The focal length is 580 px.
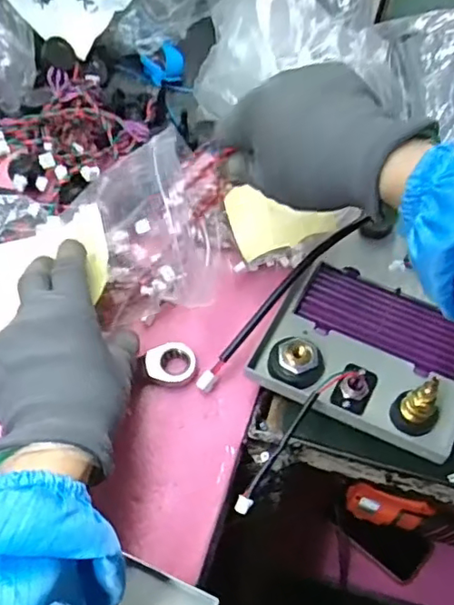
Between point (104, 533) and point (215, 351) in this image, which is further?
point (215, 351)

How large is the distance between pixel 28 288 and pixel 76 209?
12.1 cm

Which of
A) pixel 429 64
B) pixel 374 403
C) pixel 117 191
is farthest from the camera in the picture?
pixel 429 64

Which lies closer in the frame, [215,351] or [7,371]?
[7,371]

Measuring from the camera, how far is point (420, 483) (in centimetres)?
39.8

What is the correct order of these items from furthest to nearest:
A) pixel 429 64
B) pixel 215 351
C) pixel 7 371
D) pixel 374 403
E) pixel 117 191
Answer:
pixel 429 64, pixel 117 191, pixel 215 351, pixel 374 403, pixel 7 371

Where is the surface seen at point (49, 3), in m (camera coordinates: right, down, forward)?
(-0.157, -0.258, 0.597)

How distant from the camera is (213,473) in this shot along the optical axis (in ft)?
1.297

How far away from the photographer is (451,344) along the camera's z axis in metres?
0.441

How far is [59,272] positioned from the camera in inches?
15.46

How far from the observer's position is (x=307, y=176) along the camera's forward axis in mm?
352

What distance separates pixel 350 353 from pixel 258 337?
6.9cm

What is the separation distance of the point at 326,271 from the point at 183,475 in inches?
8.07

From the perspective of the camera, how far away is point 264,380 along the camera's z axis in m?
0.402

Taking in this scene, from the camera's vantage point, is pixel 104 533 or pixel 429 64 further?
pixel 429 64

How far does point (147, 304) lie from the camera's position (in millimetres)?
459

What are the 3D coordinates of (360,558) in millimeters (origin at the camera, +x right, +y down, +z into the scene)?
(181, 345, 733)

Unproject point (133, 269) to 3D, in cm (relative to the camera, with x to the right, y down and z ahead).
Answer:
(-7.2, -2.2, 47.2)

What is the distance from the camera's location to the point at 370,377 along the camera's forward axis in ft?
1.357

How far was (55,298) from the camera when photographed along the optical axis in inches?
14.67

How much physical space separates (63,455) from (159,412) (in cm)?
12.5

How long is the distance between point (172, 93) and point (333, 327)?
306mm

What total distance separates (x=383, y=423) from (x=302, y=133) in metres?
0.190
